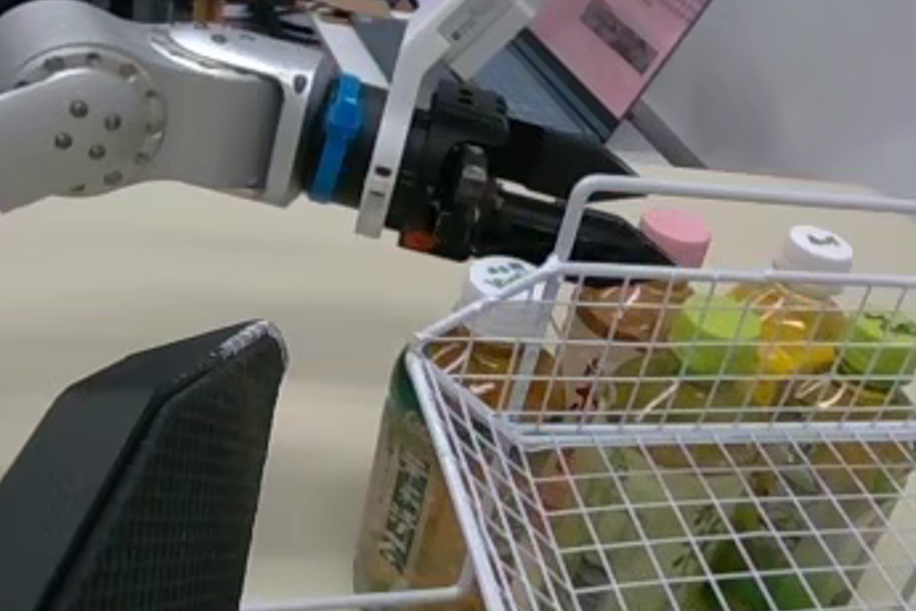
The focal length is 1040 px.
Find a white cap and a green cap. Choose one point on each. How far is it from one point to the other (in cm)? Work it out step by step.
White cap: pixel (811, 251), depth ≈ 40.0 cm
Green cap: pixel (718, 330), depth ≈ 34.2 cm
Difference in the image plane ≈ 5.2 cm
Depth difference = 40.0 − 34.2 = 5.8 cm
Distance = √(difference in the image plane² + depth difference²) = √(5.2² + 5.8²) = 7.8 cm
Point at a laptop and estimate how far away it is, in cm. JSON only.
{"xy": [622, 1], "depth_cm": 118.5}
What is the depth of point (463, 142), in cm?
36.8
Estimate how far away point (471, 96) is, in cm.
37.0
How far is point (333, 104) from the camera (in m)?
0.358
